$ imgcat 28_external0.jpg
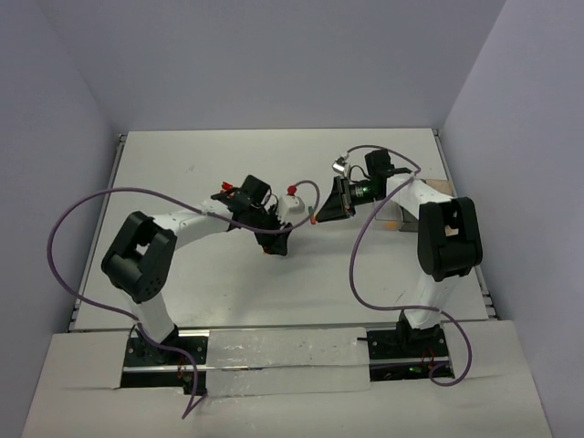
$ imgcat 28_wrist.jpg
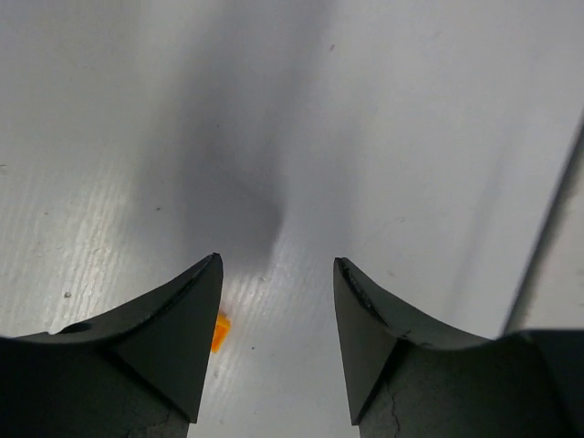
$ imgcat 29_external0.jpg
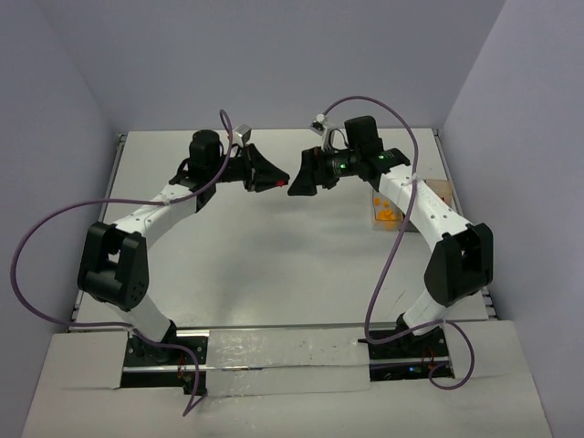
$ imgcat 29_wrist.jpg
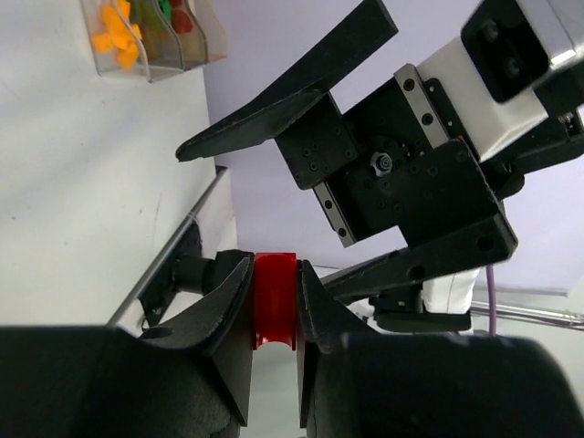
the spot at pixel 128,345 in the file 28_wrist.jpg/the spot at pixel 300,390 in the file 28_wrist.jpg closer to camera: the spot at pixel 128,345 in the file 28_wrist.jpg
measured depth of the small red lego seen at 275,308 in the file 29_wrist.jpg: 91 millimeters
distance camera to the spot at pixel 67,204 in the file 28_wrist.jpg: 164 millimeters
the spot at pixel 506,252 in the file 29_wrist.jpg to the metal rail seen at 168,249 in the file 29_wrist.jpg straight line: 519 millimeters
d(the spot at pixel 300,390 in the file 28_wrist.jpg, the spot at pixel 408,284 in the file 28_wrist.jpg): 94 millimeters
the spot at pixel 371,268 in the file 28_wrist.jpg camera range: 219 millimeters
